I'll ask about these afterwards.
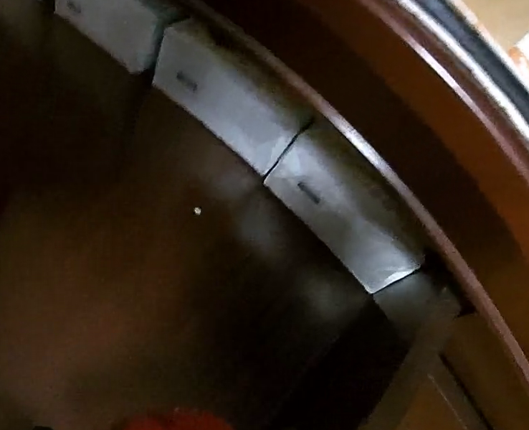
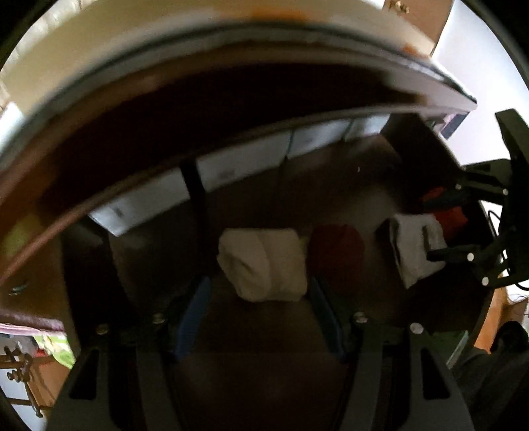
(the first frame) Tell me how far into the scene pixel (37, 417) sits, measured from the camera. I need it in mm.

151 mm

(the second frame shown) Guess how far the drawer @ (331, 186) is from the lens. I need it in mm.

212 mm

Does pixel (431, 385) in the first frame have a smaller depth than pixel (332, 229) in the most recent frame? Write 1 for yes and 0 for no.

0

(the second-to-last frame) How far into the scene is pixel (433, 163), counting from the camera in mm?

133 mm

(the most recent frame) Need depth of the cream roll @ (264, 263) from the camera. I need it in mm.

137 mm

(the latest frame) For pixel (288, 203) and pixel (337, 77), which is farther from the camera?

pixel (288, 203)

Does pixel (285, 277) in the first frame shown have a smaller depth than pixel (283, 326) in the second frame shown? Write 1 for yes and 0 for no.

0

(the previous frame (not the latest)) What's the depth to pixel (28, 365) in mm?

160 mm

